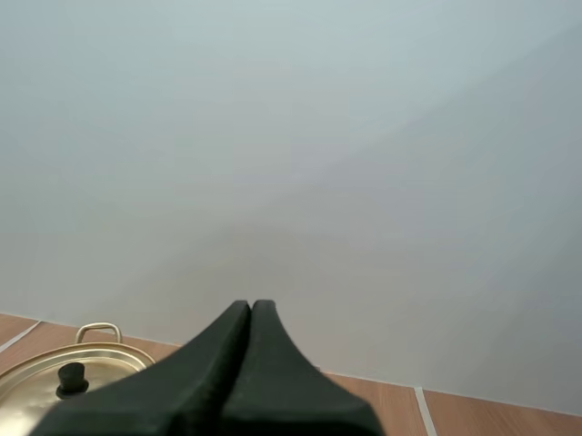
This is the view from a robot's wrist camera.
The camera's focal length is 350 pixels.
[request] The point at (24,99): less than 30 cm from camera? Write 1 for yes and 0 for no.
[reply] 0
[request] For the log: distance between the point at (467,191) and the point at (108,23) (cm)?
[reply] 50.1
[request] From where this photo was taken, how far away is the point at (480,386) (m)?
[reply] 0.514
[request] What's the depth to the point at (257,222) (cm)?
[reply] 49.0
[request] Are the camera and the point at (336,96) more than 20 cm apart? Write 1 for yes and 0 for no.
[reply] 1
